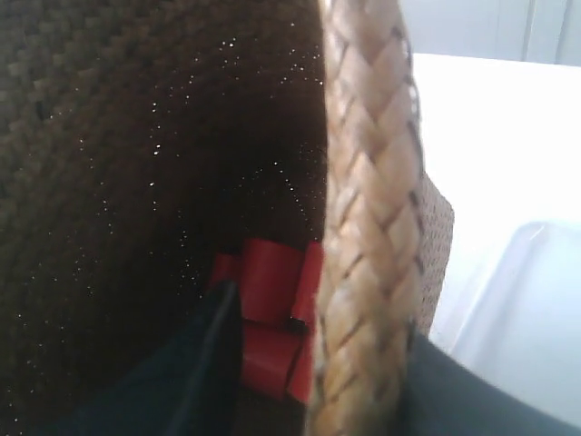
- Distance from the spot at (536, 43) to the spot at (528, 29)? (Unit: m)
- ~0.023 metres
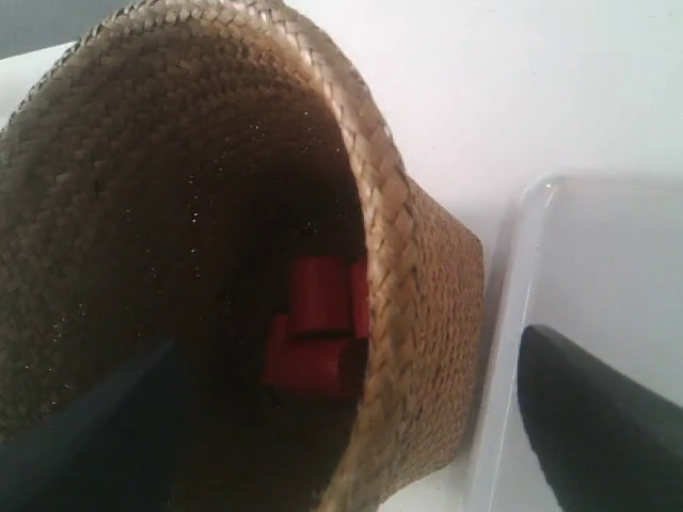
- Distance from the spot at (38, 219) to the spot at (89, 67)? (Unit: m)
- ~0.079 metres
